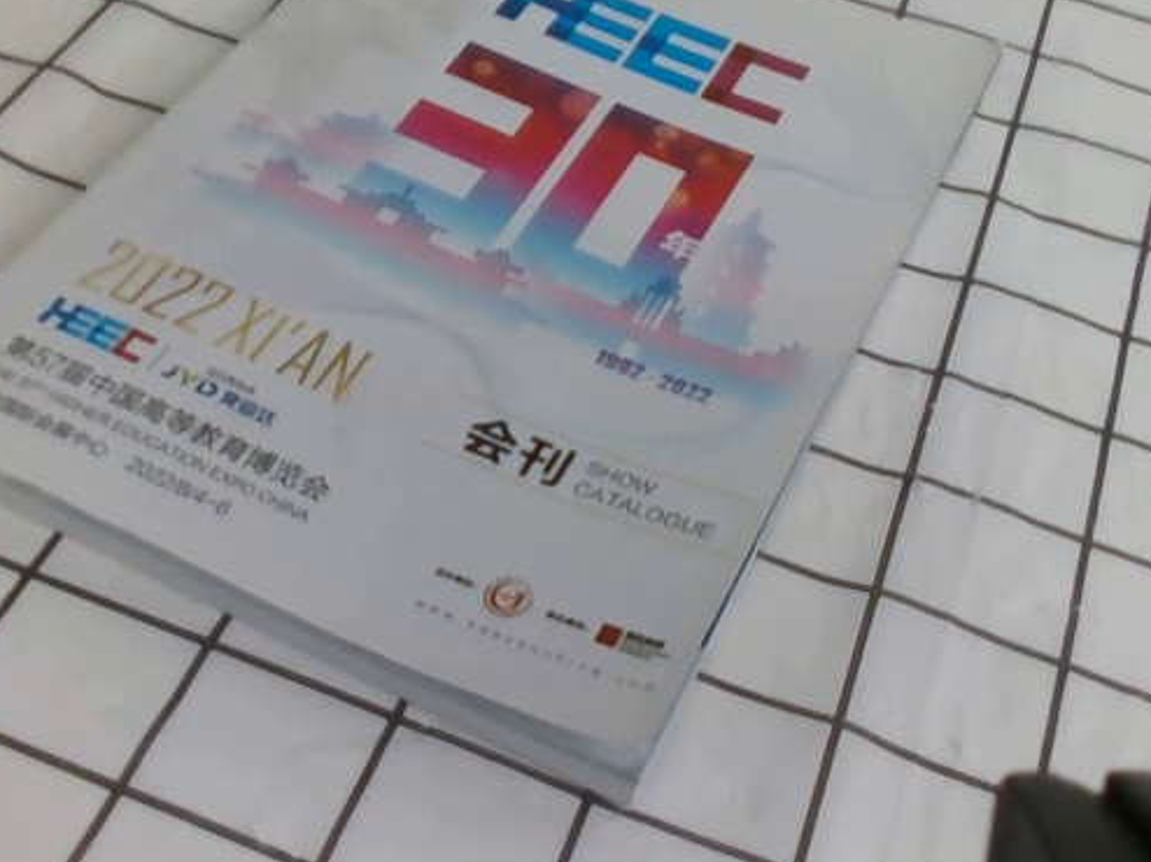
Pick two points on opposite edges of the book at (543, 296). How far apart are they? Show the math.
Actual size: about 21.5 cm
Opposite edges: (171, 112), (809, 429)
Size in pixels = sqrt((809 - 171)^2 + (429 - 112)^2) = 712 px
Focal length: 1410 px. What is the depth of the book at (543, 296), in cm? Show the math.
Distance from the camera = focal length * actual size / size in pixels = 1410 * 21.5 / 712 = 42.6 cm
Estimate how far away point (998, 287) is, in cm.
43.3
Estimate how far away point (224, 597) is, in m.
0.347
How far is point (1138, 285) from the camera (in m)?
0.439
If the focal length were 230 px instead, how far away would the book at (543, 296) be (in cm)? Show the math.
Distance from the camera = focal length * actual size / size in pixels = 230 * 21.5 / 712 = 6.9 cm
